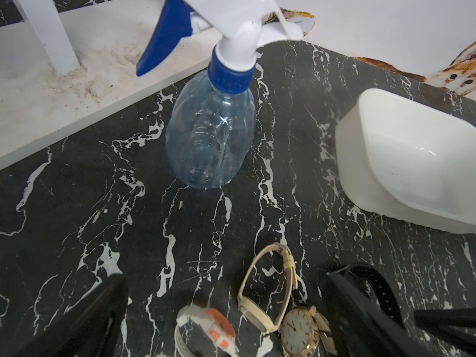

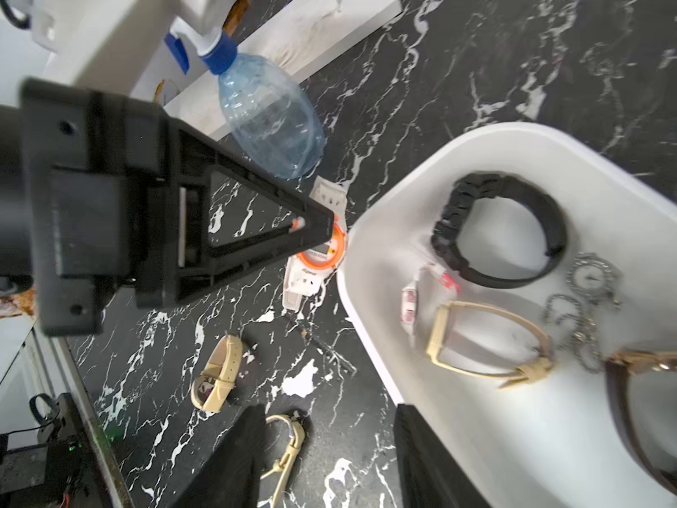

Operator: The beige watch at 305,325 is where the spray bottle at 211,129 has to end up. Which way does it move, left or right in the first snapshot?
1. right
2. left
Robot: 1
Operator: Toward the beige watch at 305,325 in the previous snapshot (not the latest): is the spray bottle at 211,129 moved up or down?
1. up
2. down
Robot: 2
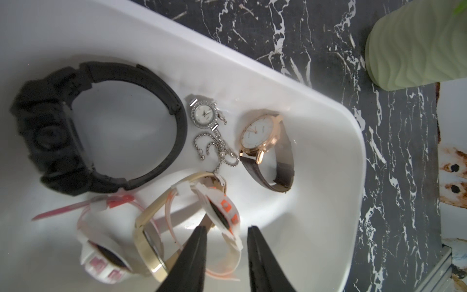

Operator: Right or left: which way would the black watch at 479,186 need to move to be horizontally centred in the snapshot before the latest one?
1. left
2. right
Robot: 1
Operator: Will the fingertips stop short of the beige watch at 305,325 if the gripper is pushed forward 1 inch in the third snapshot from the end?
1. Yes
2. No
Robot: 1
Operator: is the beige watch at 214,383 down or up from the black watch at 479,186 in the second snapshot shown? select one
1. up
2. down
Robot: 2
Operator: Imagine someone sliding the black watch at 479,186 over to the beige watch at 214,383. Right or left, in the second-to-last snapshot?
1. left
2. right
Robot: 1
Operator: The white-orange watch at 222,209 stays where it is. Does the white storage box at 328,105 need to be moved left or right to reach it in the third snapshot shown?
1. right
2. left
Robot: 2
